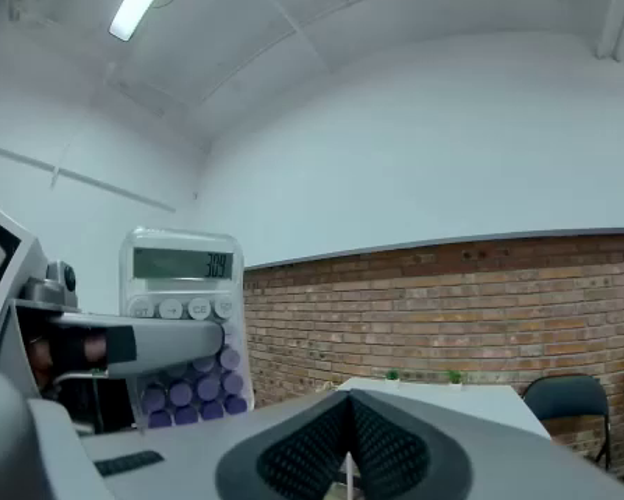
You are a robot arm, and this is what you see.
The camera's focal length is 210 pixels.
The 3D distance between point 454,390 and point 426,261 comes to 608 mm.
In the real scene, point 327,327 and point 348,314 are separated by 153 mm, point to point.
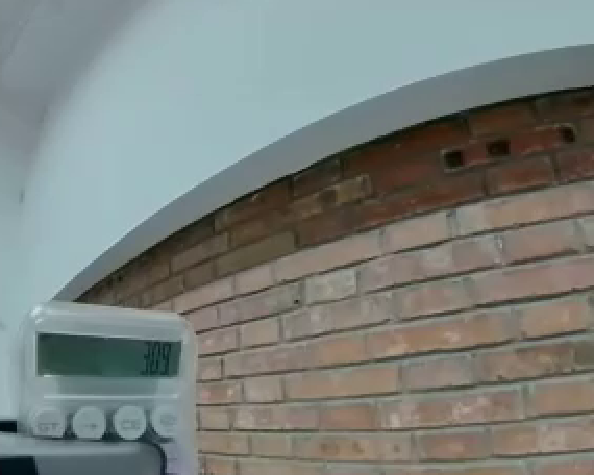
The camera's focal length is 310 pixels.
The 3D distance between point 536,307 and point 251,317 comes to 530 mm.
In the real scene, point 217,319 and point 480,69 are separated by 675 mm, point to point.
